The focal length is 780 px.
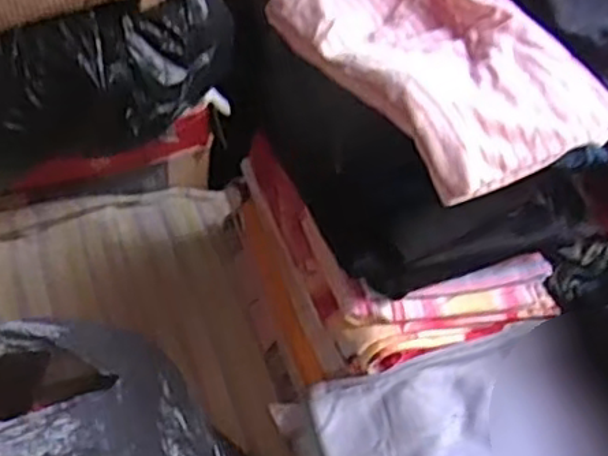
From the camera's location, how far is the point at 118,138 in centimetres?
109.6

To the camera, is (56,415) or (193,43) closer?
(56,415)

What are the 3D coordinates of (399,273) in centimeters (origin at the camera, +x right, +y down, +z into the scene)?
(9.8, 4.7, 79.3)

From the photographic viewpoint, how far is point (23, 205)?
1129 millimetres

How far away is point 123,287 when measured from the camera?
1092 millimetres

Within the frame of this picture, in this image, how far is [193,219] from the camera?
1.201 meters

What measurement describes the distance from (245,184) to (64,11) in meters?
0.316

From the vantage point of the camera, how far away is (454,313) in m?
0.841

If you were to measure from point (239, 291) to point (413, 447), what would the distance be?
0.398 m

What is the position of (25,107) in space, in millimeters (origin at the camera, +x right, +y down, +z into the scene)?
(-354, -154, 1020)

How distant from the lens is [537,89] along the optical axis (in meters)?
0.739

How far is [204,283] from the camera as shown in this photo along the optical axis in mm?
1108

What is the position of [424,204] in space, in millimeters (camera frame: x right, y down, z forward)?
(120, -24, 776)

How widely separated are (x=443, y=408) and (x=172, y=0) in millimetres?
660

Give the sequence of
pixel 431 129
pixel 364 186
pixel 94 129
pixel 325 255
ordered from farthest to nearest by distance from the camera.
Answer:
pixel 94 129 > pixel 325 255 > pixel 364 186 > pixel 431 129

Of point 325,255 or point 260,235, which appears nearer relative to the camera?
point 325,255

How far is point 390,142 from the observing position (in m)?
0.766

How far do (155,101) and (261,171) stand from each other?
0.203m

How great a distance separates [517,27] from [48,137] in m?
0.619

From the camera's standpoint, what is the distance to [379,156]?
2.526ft

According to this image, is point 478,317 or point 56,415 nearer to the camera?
point 56,415

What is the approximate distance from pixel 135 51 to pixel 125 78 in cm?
4.4

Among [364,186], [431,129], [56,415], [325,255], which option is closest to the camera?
[56,415]
